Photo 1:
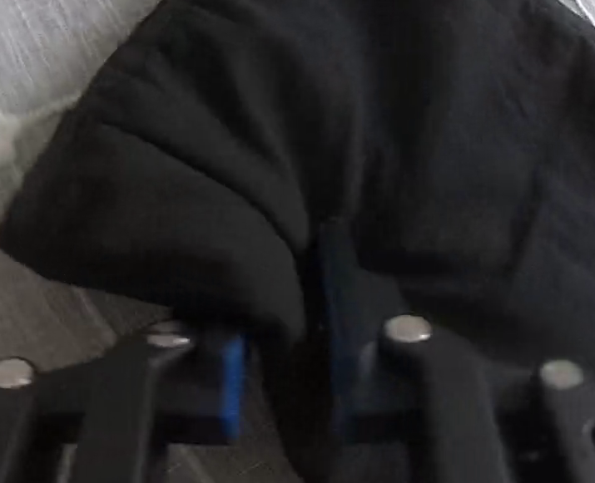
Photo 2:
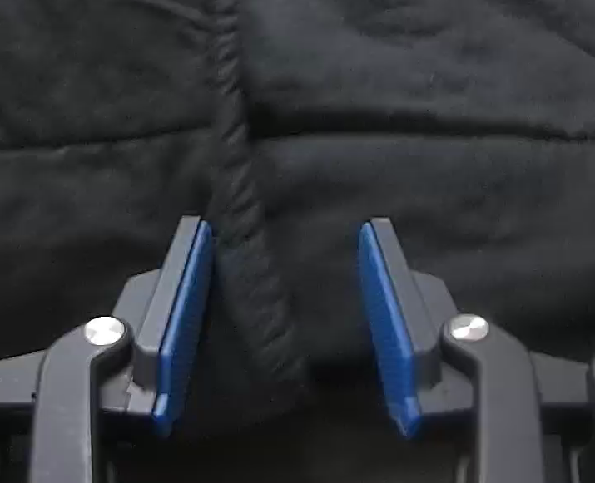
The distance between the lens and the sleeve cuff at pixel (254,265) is 12 centimetres.
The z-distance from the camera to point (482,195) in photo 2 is 15 centimetres.
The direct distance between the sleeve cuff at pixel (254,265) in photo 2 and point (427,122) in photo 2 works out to 8 centimetres.
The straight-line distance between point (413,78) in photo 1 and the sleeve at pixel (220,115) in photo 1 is 6 centimetres.
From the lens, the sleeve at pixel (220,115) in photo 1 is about 11 centimetres away.
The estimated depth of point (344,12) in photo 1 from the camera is 13 centimetres.
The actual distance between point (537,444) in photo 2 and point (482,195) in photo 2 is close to 10 centimetres.
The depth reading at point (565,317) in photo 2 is 14 centimetres.
